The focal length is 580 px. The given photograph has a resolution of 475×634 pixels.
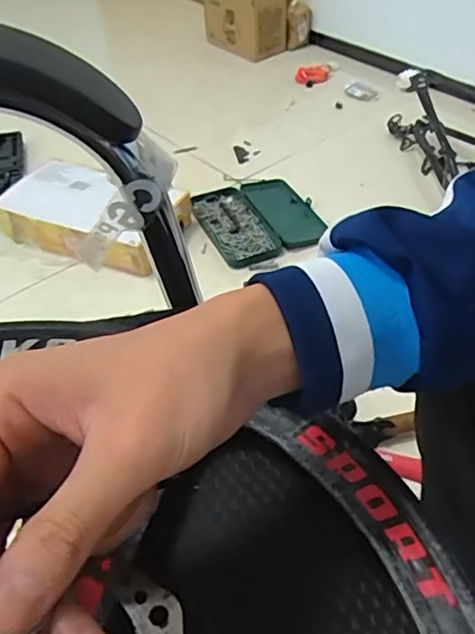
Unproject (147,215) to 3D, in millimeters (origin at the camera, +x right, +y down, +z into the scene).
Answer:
(-56, -65, 366)

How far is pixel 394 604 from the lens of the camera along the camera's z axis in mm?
281

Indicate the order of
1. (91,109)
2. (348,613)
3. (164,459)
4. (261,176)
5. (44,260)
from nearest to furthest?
(164,459) → (348,613) → (91,109) → (44,260) → (261,176)

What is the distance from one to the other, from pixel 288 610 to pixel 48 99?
0.914 feet

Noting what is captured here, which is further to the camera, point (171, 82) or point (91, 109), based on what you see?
point (171, 82)

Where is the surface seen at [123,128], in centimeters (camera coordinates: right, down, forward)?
(-6.3, -10.5, 31.9)

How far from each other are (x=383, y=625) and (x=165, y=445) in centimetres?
16.1

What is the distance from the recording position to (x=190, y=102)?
1.67 meters

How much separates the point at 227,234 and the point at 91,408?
103.8 cm

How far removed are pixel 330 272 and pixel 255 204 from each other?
1.07 m

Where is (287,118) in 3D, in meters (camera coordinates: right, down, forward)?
(0.146, -0.582, 1.645)

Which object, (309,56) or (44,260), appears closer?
(44,260)

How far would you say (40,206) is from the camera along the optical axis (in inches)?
46.34

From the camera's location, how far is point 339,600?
280mm

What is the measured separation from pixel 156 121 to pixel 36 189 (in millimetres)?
468

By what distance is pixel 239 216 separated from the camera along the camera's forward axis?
49.34 inches

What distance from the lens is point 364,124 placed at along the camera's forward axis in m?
1.55

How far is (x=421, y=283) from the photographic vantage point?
0.792ft

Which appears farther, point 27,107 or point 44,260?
point 44,260

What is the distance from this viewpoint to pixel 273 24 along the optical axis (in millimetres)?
1822

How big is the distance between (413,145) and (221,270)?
0.68 meters

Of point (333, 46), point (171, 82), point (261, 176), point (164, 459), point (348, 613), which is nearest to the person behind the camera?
point (164, 459)

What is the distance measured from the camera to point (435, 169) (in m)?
1.34
